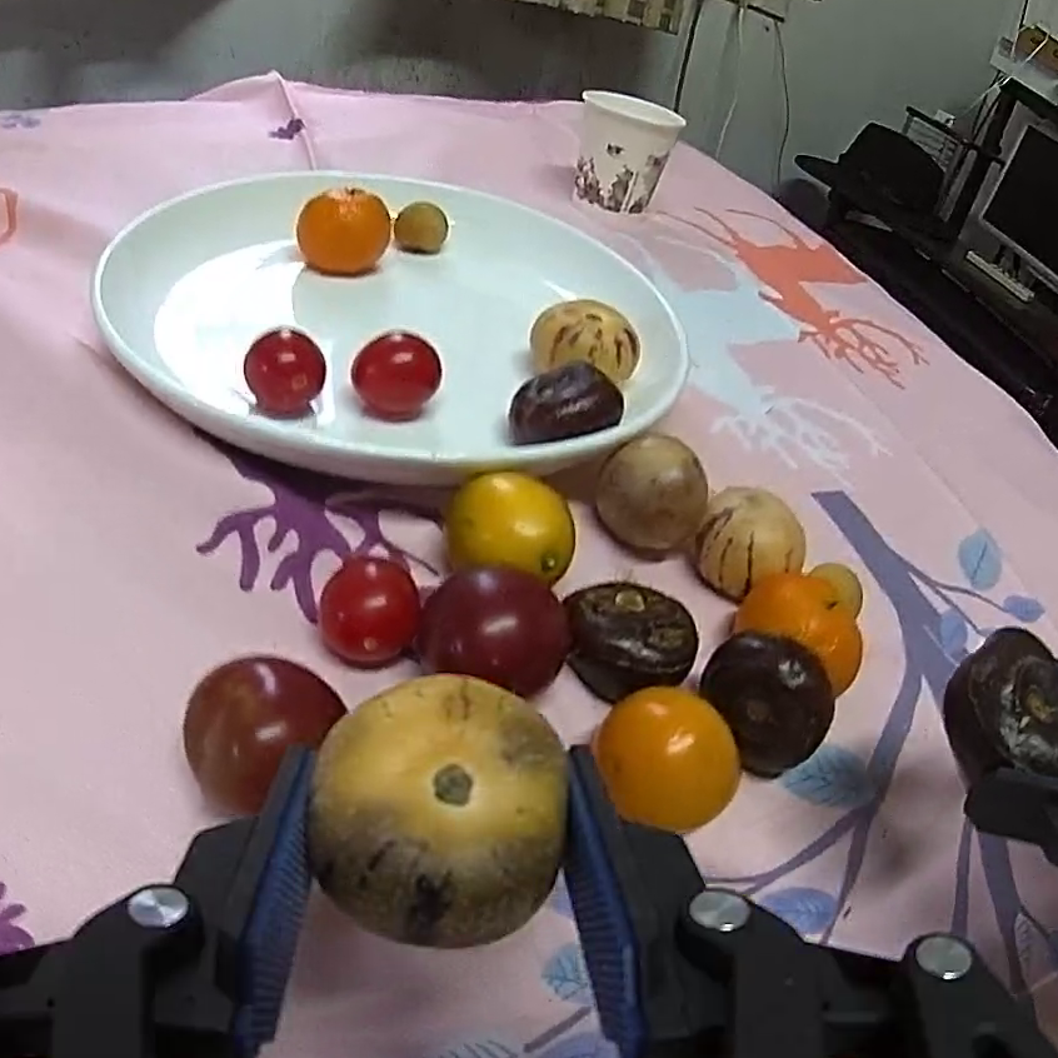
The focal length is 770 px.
If a horizontal line sweeps down the photo from its top edge, which would it touch first, the paper cup or the round tan-yellow fruit at pixel x=438, y=792?
A) the round tan-yellow fruit
B) the paper cup
Answer:
B
Viewed upside down, would the paper cup look higher in the photo than the round tan-yellow fruit at pixel x=438, y=792?
A) yes
B) no
Answer:
B
If the paper cup and the round tan-yellow fruit at pixel x=438, y=792 swapped places, would the paper cup end up farther from the camera than it is now?
A) yes
B) no
Answer:
B
To get the paper cup sliding away from the round tan-yellow fruit at pixel x=438, y=792, which side of it do I hit, left or right, camera view?
A) left
B) right
Answer:
A
To get the paper cup sliding toward the round tan-yellow fruit at pixel x=438, y=792, which side of it do I hit, left or right, camera view?
A) right
B) left
Answer:
A
If both were the same real size, which would look smaller in the photo: the round tan-yellow fruit at pixel x=438, y=792 or the paper cup?
A) the paper cup
B) the round tan-yellow fruit
Answer:
A
